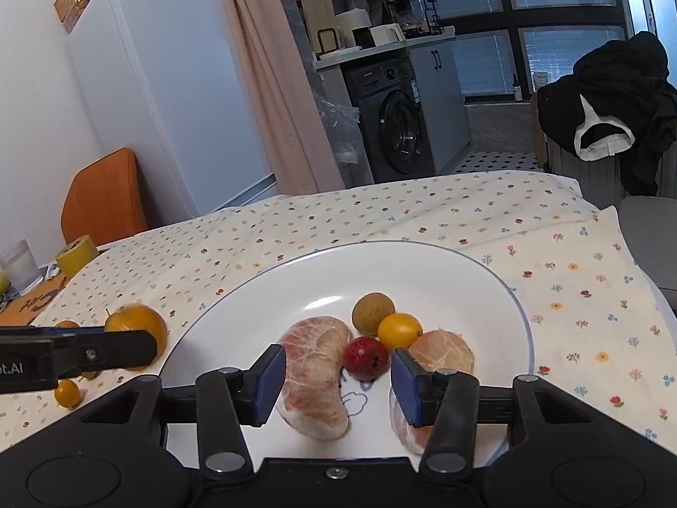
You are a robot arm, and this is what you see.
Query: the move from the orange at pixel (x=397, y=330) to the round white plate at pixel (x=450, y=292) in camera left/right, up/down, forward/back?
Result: 0.034 m to the right; 0.020 m up; 0.014 m forward
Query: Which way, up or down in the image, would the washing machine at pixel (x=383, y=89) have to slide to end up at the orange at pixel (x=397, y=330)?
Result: down
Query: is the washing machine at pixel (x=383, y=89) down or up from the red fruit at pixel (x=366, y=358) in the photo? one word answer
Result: up
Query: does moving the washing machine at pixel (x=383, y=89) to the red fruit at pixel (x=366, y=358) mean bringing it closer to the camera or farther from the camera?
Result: closer
